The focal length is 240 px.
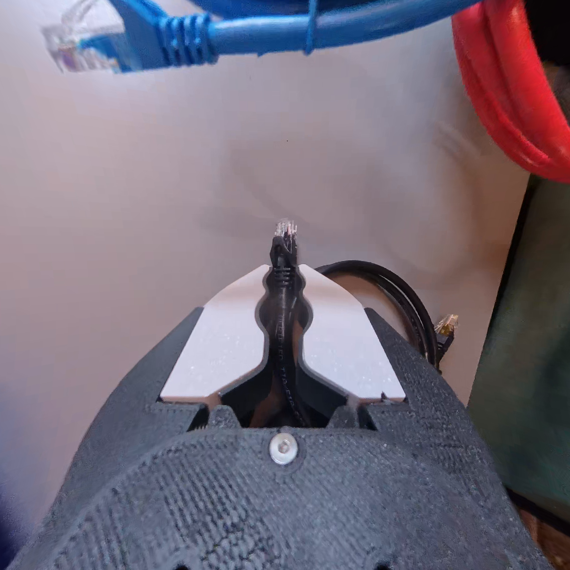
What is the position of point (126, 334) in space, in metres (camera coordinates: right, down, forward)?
(-0.082, 0.025, 0.124)

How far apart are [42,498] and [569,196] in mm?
412

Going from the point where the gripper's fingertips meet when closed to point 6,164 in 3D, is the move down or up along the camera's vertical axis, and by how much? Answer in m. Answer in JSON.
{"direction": "up", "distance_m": 0.045}

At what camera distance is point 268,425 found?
147 millimetres

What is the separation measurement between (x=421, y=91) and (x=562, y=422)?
0.891 ft

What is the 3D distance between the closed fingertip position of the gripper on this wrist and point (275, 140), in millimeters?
80

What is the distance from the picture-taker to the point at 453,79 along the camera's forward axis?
0.633 feet

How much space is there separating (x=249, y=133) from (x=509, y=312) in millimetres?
255

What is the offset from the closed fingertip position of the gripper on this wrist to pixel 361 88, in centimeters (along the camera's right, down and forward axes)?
(5.3, -12.7, 2.1)

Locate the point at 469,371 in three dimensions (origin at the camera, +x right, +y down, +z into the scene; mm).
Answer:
(159, 75, 207)

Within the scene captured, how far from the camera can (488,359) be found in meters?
0.21

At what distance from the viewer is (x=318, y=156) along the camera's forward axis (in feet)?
0.51

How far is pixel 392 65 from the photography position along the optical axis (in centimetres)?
17.3

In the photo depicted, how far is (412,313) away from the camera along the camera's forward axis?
0.547 feet

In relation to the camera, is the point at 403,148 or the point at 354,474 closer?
the point at 354,474

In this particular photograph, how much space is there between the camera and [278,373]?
14.0 cm

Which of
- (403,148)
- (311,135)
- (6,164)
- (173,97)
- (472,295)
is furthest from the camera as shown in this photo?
(472,295)

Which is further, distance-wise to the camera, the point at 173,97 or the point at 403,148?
the point at 403,148

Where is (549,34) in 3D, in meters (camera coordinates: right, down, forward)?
(0.232, -0.220, 0.210)

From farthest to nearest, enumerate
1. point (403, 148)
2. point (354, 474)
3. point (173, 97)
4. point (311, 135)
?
1. point (403, 148)
2. point (311, 135)
3. point (173, 97)
4. point (354, 474)

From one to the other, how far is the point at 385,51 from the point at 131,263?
22.3 cm

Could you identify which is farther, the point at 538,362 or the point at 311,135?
the point at 538,362

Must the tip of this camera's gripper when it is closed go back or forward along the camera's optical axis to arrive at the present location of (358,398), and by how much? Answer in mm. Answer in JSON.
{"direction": "back", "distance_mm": 81}

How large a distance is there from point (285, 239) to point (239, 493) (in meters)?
0.11

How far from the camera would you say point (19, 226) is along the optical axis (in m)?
0.11

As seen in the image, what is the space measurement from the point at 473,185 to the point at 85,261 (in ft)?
0.93

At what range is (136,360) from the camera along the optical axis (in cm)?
12.6
